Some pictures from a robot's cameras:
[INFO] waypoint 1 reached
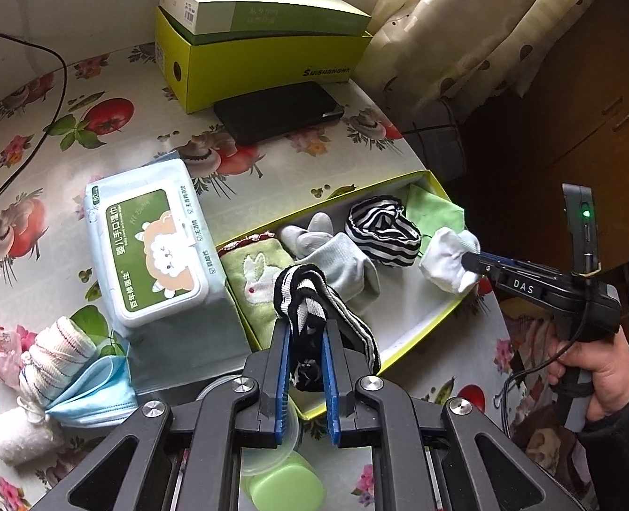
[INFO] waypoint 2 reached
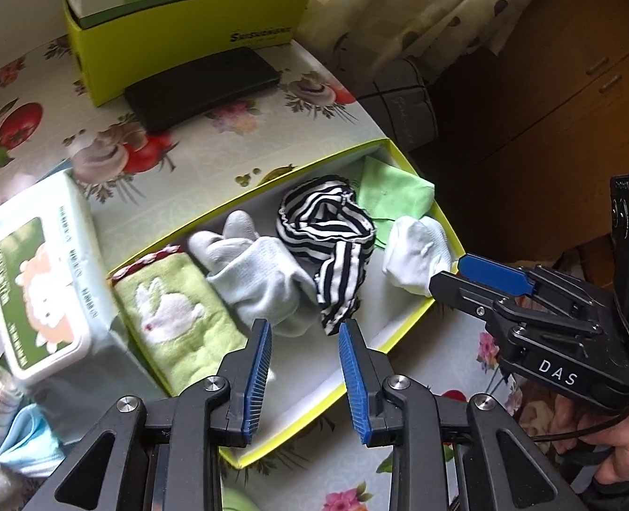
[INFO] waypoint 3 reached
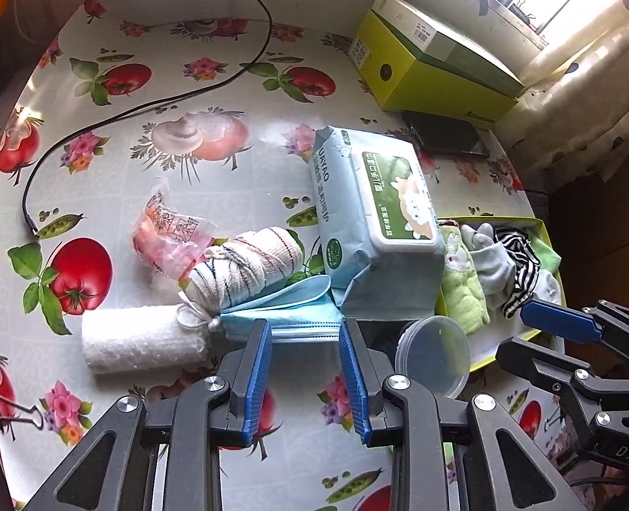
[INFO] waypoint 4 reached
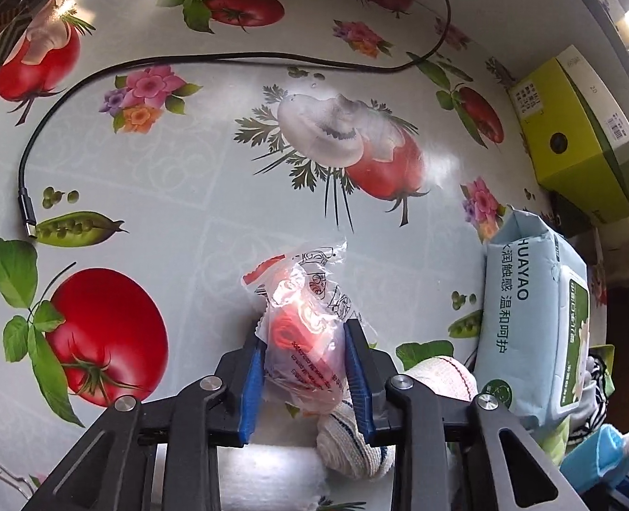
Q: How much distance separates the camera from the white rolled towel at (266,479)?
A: 9.5 centimetres
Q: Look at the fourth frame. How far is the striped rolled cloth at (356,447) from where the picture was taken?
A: 9.5 centimetres
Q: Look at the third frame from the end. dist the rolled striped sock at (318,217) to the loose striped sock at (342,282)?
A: 6.4 centimetres
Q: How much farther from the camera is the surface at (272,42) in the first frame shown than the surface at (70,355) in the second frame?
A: 15.7 centimetres
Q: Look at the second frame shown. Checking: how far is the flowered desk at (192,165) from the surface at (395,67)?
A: 60.6 centimetres
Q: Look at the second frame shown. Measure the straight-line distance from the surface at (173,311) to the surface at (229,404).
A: 9.7 centimetres
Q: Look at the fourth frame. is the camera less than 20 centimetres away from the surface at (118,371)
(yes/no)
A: Yes
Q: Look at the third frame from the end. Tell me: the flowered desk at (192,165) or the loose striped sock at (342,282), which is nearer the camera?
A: The loose striped sock
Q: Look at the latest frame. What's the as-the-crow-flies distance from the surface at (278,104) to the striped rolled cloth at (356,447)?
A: 17.9 centimetres
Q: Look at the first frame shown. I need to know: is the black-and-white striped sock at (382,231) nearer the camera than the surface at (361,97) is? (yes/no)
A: Yes
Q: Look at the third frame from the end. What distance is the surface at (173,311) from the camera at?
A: 15.1 centimetres
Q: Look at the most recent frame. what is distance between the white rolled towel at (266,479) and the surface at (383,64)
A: 28.4 centimetres
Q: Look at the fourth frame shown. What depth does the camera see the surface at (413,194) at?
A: 17.4 centimetres
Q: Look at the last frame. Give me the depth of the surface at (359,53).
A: 19.0 centimetres
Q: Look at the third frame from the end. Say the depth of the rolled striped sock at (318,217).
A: 22.3 centimetres
